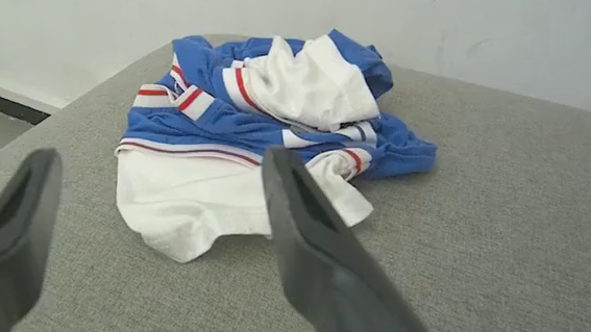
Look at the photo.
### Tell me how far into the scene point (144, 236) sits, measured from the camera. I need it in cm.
approx. 27.5 cm

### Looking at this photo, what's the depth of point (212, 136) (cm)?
approx. 35.4 cm

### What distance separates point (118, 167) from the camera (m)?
approx. 0.340 m

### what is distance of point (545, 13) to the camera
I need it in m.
approx. 0.623 m

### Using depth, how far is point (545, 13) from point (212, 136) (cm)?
approx. 45.4 cm

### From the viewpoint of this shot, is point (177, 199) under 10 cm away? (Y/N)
N

